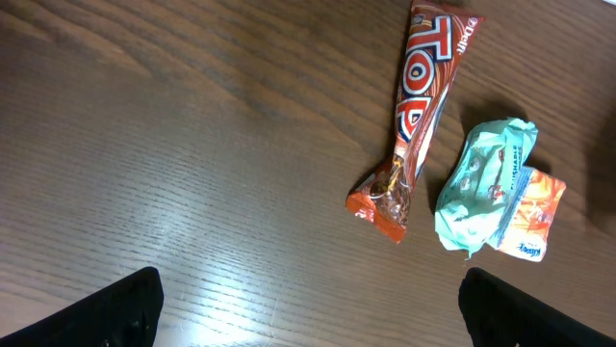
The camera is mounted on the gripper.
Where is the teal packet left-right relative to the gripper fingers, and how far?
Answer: 13.0 cm to the right
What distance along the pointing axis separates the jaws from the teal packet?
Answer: 14.2 cm
